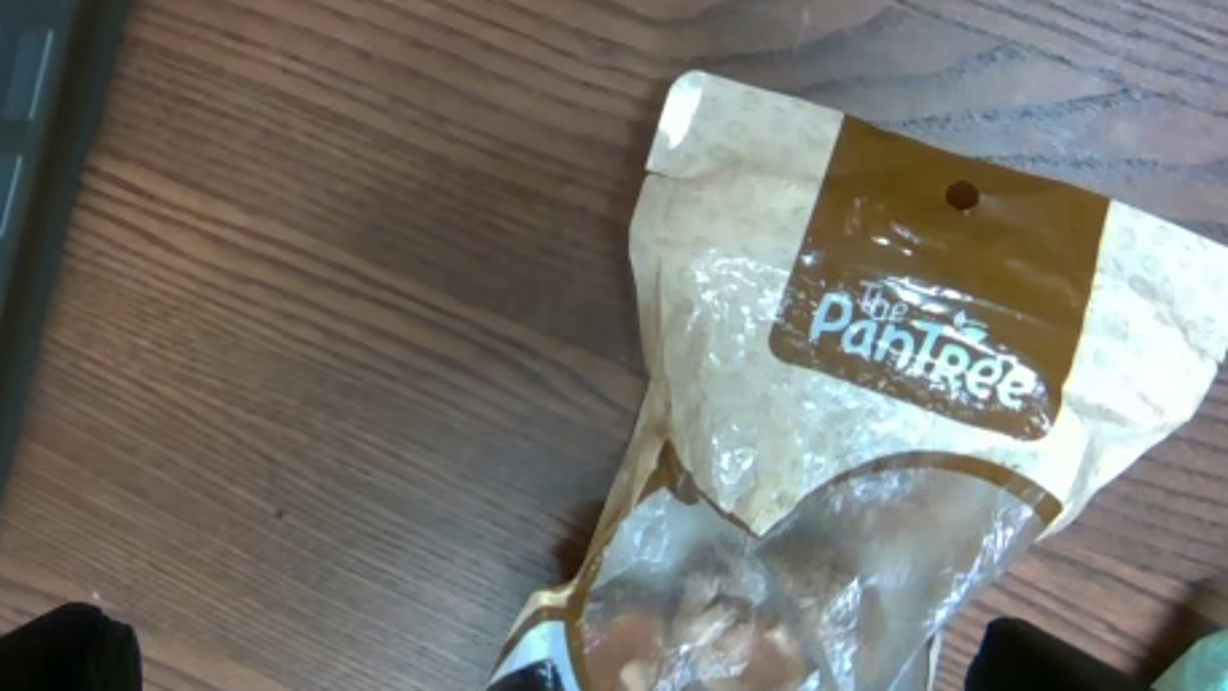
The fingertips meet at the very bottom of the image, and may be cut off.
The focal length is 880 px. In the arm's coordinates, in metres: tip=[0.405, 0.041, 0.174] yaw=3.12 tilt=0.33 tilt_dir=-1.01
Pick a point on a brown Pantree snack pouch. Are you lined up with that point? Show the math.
Brown Pantree snack pouch: pixel (936, 332)
Going straight down, the gripper lands at: (645, 372)
Error right in the picture ≈ 0.072 m
Error up in the picture ≈ 0.018 m
Picture right, in the arm's axes = (cos(yaw), sin(yaw)) = (cos(3.12), sin(3.12)) = (-1.000, 0.022)
Picture up, in the arm's axes = (-sin(yaw), cos(yaw)) = (-0.022, -1.000)
Move = error right × picture right + error up × picture up = 0.072 × (-1.000, 0.022) + 0.018 × (-0.022, -1.000) = (-0.072, -0.016) m
Goal = tip + move = (0.405, 0.041) + (-0.072, -0.016) = (0.333, 0.025) m
Distance to move = √((-0.072)² + (-0.016)²) = 0.074 m
Lined up (within 0.02 m)? 0.074 ≥ 0.02, so no
